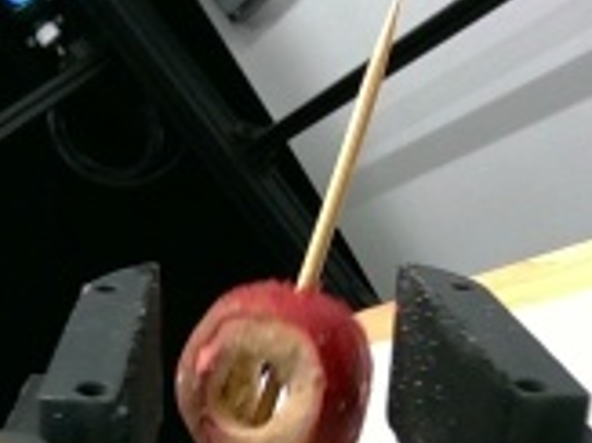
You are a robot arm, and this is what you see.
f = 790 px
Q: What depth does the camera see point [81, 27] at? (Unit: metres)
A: It's about 1.560 m away.
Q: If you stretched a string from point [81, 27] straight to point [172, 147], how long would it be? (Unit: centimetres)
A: About 29.4 cm, straight-line.
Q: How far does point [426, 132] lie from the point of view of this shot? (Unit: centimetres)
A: That's 173.4 cm.
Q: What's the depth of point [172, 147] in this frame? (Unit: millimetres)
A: Around 1630 mm.
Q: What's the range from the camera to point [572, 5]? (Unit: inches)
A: 58.3 in, roughly.
